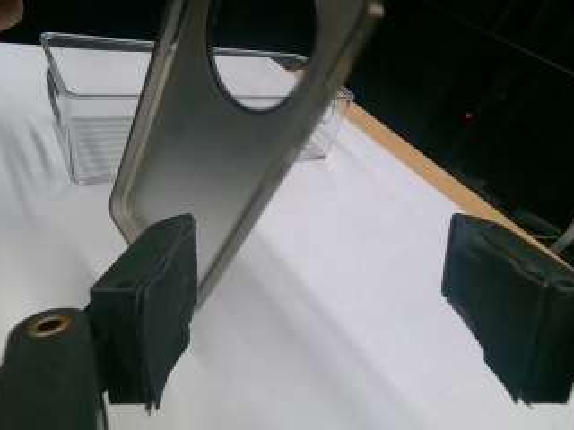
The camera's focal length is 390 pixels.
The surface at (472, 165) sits 200.2 cm from the camera.
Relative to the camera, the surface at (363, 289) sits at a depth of 29.3 cm.
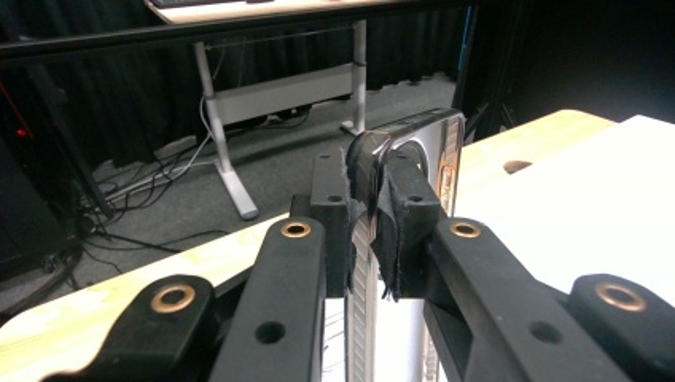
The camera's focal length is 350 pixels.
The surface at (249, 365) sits 4.7 cm from the camera.
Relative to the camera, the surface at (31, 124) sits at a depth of 103.7 cm.
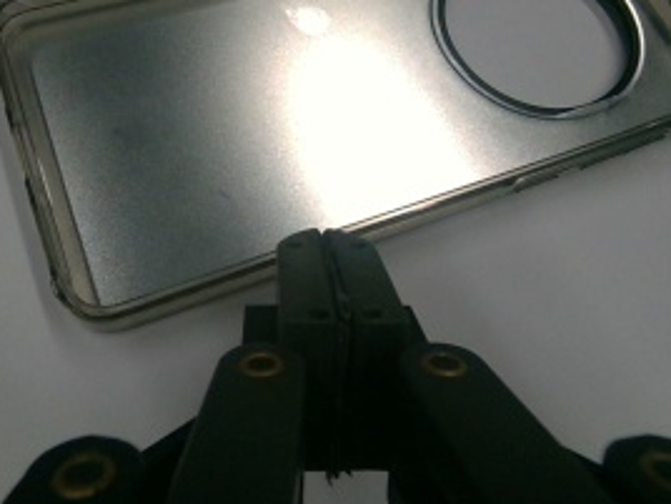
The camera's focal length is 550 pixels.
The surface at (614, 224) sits 13.6 cm from the camera.
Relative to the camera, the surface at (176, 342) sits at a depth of 10.4 cm.
